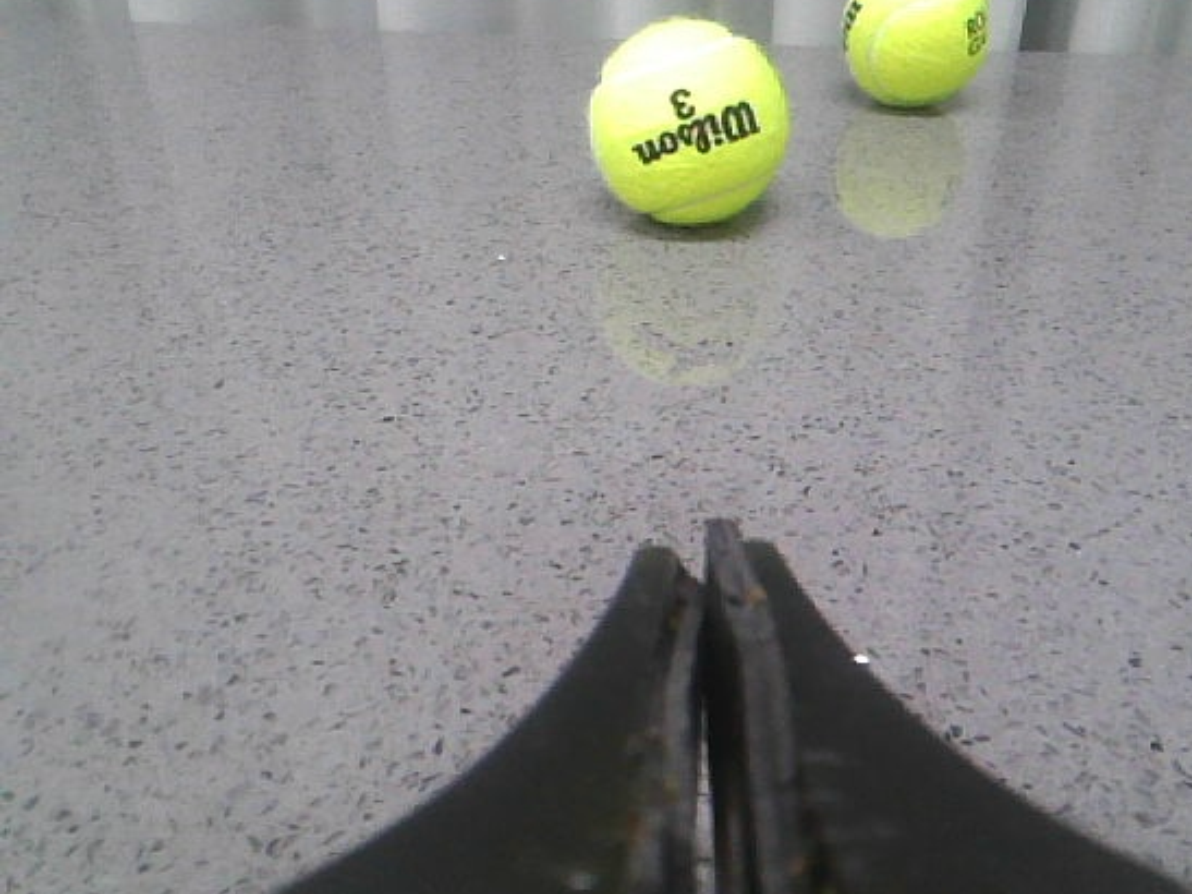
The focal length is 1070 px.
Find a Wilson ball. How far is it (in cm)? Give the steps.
Location: (691, 118)
Edge pixels: (689, 20), (689, 223)
Size in pixels = 223 - 20 = 203 px
Actual size ≈ 6.3 cm
Distance = focal length · actual size / size in pixels = 1070 · 6.3 / 203 = 33.2 cm
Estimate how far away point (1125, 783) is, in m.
0.173
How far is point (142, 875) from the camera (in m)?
0.154
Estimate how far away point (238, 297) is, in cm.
31.0
